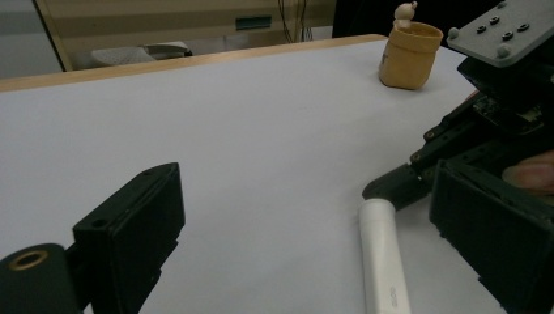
what's the real distance the point at (286, 73) to the point at (120, 250) 39.7 centimeters.
Which is closer: the point at (98, 59), the point at (200, 115)? The point at (200, 115).
What's the distance to the point at (173, 90) from the camera position? 36.1 centimeters.
What's the camera's distance to the point at (278, 224)? 21.3 centimeters.
How far is the point at (333, 90) from me, looking through this camera? 39.4 centimeters.
Range to the point at (120, 250)? 6.2 centimeters.
